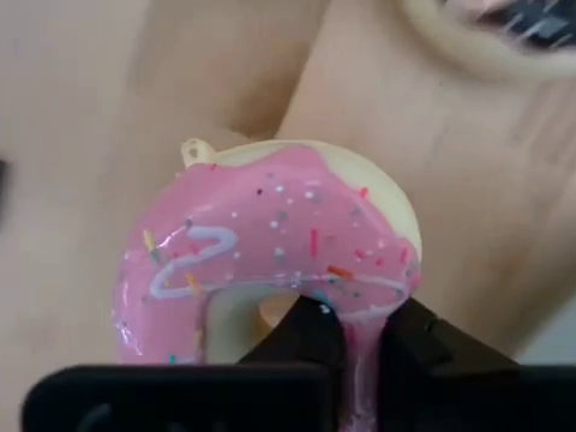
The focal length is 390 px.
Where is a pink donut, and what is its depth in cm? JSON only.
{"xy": [262, 222], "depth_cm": 7.9}
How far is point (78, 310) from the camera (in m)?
0.14
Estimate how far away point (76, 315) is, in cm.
13.7
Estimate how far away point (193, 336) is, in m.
0.09
